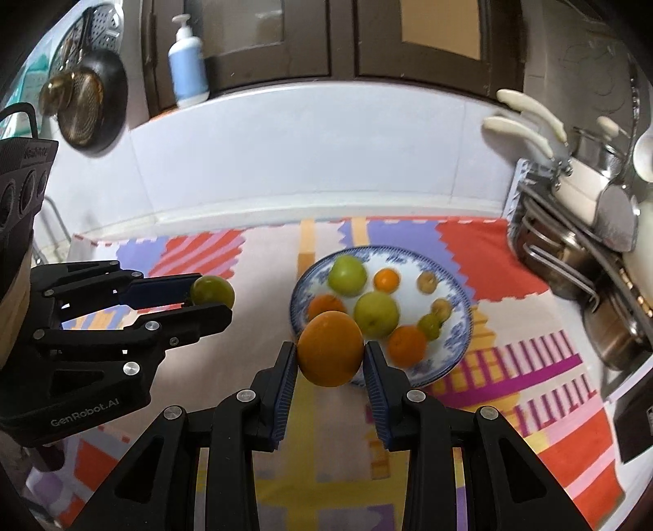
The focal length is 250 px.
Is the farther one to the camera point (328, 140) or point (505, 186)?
point (505, 186)

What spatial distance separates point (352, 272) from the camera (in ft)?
0.953

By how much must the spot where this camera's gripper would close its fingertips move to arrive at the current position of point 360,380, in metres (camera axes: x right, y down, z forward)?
(0.028, 0.056, 0.092)

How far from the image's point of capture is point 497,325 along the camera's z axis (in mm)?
271

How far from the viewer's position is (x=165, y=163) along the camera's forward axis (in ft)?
1.146

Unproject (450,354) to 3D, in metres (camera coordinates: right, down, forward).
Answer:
(0.127, 0.078, 0.237)

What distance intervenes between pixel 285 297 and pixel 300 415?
15.4 centimetres

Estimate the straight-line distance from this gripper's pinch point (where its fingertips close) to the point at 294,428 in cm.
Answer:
12.4

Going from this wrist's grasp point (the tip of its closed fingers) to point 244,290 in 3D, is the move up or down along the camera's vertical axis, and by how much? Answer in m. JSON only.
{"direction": "up", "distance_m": 0.024}

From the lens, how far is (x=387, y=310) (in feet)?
0.804

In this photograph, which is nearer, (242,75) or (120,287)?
(120,287)

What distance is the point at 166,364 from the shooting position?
0.242 m

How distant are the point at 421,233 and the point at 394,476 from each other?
364 millimetres

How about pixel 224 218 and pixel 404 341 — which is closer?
pixel 404 341

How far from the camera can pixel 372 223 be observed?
424 millimetres

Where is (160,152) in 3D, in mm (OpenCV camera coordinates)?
(-306, -231, 333)

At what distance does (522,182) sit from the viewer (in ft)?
1.088

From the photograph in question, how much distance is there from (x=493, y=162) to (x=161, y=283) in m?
0.514

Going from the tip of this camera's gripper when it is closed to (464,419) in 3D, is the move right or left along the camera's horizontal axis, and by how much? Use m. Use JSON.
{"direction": "right", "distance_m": 0.042}

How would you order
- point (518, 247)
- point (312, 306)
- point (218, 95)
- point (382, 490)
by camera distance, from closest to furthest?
point (382, 490), point (312, 306), point (218, 95), point (518, 247)

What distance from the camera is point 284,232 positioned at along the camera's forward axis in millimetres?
419

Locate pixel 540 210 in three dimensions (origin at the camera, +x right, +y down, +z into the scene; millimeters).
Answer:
(331, -111, 282)

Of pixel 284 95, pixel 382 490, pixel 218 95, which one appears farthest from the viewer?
pixel 218 95

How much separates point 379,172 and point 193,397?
416 mm

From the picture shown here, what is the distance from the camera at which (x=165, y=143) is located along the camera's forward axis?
1.059 feet

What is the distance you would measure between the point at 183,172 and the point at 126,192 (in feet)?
0.530

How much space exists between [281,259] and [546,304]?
1.397ft
